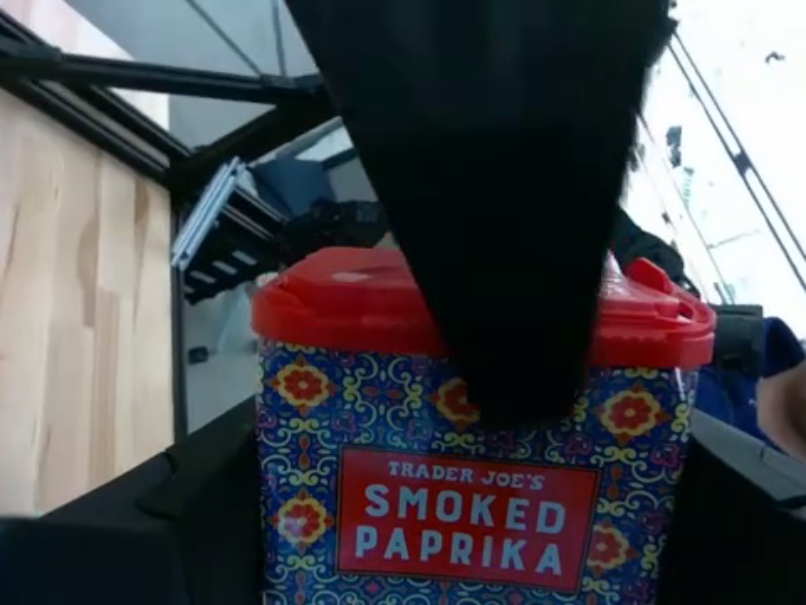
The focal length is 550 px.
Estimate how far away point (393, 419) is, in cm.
7.2
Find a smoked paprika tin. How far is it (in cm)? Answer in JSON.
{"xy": [429, 510], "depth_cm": 7.5}
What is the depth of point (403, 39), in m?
0.048
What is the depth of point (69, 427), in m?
0.462
